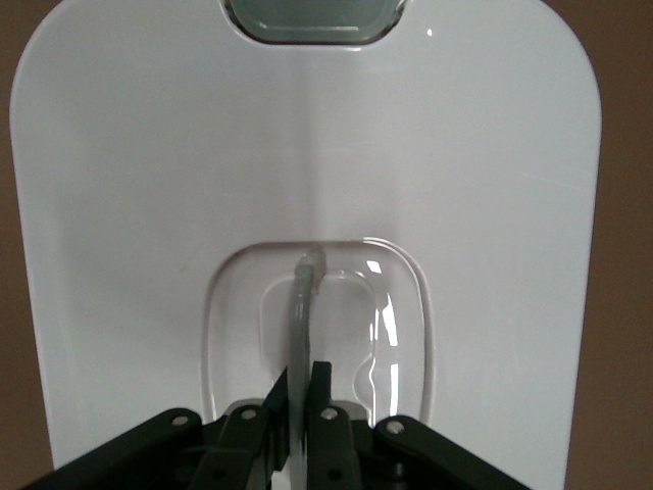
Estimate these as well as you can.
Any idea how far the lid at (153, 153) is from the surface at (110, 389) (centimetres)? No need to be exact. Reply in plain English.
12 cm

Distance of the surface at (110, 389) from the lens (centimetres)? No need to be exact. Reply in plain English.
Looks like 20 cm.

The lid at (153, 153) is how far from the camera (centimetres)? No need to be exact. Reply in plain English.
The camera is 19 cm from the lid at (153, 153).

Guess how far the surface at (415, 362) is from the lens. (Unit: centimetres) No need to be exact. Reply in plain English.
Close to 21 cm.

